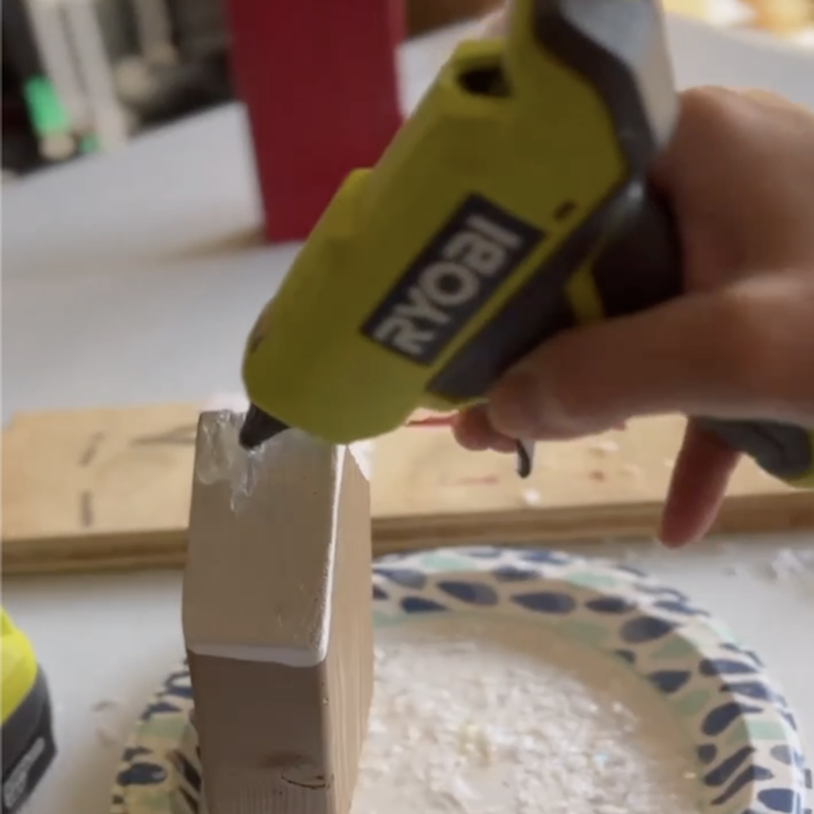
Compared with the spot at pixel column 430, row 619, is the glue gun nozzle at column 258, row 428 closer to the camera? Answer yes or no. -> Yes
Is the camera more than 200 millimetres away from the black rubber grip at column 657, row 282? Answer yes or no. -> Yes
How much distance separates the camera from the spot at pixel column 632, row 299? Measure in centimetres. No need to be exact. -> 48 centimetres
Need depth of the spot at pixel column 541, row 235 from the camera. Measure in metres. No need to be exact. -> 0.44 metres
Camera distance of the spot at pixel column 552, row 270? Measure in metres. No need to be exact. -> 0.45 metres
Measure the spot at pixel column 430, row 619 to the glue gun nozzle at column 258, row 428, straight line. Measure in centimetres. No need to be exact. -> 16 centimetres
